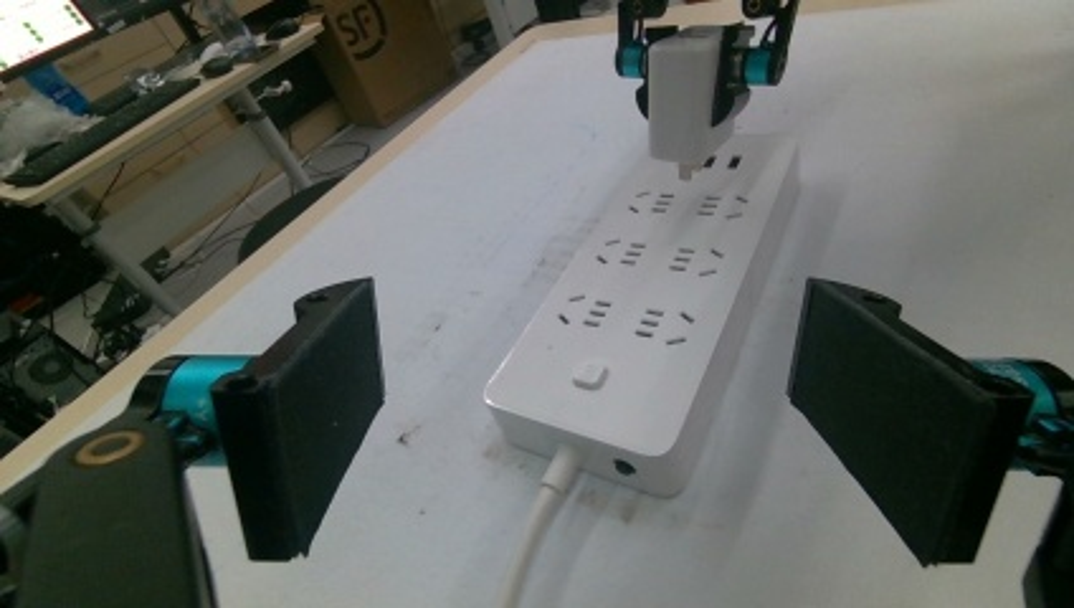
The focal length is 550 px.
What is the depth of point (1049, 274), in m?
0.231
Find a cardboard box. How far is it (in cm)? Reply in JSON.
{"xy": [381, 54], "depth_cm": 241.9}
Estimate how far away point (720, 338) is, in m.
0.225
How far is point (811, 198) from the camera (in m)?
0.310
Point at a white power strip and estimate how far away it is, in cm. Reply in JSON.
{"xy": [614, 373], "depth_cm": 22.5}
